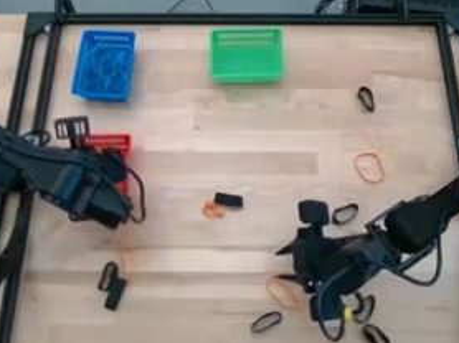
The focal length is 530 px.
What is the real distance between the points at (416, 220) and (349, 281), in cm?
12.7
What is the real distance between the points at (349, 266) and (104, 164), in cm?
42.3
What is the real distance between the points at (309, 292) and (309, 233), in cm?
9.1
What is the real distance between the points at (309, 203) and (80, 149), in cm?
40.0
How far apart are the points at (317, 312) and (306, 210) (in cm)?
15.4
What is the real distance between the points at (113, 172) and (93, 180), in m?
0.098
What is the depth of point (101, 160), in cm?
87.1
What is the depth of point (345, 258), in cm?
71.5
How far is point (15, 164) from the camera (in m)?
0.700
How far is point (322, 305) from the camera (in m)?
0.800
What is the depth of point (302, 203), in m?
0.862
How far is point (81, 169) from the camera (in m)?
0.736
